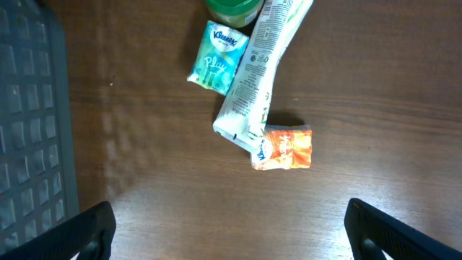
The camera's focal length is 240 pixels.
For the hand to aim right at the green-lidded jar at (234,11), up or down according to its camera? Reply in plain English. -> The gripper should go up.
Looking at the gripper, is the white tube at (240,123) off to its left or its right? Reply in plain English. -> Right, that's it.
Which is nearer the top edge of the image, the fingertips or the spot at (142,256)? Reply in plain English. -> The fingertips are nearer the top of the image than the spot at (142,256).
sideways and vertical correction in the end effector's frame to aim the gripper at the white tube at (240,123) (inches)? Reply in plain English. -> Go 0.4 in to the right and 1.7 in down.
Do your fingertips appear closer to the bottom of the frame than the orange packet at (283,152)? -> Yes.
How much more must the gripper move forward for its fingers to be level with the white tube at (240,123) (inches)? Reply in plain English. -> Roughly 7.3 in ahead of the tips.
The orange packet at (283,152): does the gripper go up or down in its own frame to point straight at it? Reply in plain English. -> Go down.
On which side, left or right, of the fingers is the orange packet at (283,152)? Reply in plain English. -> Easy: right.
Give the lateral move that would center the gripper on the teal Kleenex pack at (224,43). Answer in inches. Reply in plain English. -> Close to 0.3 in to the left.
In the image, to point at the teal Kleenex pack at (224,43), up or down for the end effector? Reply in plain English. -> That's a move up.
